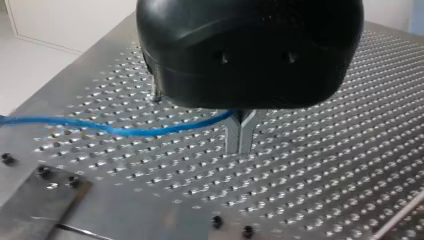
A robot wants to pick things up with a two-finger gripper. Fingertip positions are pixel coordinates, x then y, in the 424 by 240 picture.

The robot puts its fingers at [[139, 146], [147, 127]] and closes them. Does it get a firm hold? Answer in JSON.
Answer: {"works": true}

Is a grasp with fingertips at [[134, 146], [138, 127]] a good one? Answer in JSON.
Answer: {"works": true}

